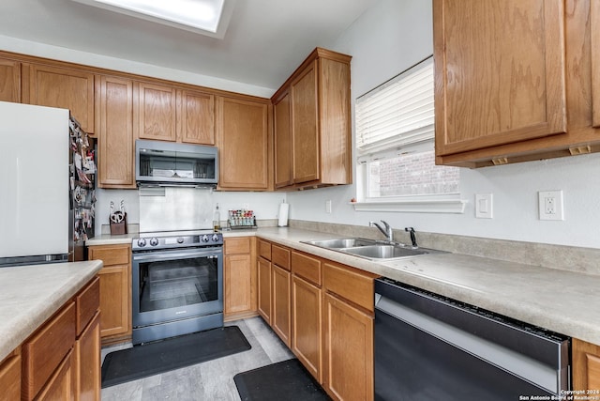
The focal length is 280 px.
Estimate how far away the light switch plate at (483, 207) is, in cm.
137.6
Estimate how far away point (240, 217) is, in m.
3.328
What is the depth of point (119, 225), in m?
2.705
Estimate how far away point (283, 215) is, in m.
3.464
